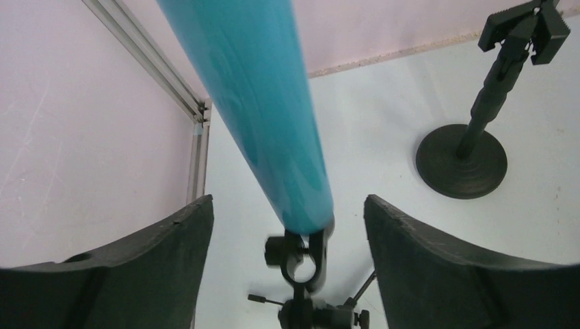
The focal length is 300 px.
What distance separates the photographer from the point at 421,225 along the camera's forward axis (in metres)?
0.100

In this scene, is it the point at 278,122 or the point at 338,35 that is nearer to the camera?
the point at 278,122

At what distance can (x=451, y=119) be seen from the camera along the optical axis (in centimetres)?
43.6

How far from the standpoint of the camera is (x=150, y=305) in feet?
0.268

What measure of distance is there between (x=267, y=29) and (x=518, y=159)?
43.6cm

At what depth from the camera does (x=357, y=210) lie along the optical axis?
40.9cm

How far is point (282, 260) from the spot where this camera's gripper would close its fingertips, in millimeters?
31

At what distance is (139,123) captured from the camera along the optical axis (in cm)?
45.0

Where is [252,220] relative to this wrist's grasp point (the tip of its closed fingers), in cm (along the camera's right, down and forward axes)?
(-5.7, 6.4, 29.2)

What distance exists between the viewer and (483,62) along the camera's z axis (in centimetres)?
46.7

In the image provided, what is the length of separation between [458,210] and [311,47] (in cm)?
34.8

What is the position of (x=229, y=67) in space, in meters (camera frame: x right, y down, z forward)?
(-0.017, -0.027, 0.081)

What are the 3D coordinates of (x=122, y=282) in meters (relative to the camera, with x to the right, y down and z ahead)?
(-0.040, 0.027, 0.068)

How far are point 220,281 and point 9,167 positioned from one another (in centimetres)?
26.7

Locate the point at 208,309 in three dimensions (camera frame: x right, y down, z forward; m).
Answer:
(-0.113, 0.196, 0.397)

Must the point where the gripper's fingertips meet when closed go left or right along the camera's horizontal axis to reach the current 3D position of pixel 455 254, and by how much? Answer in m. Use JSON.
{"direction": "right", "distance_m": 0.043}

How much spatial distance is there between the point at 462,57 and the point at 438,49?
0.143 ft

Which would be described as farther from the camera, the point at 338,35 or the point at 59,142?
the point at 338,35

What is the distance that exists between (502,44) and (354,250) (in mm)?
272

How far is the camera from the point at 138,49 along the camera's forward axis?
46.5 centimetres

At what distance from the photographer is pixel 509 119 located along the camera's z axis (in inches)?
16.26

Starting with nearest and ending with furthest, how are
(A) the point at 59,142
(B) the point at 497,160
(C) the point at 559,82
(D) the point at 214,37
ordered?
(D) the point at 214,37
(A) the point at 59,142
(B) the point at 497,160
(C) the point at 559,82

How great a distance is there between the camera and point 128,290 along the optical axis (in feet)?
0.234

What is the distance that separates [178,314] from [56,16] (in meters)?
0.404

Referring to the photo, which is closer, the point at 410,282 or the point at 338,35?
the point at 410,282

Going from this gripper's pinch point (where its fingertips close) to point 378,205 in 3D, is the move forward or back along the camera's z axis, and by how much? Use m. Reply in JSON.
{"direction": "back", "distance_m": 0.025}

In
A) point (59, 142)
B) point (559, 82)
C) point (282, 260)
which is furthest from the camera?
point (559, 82)
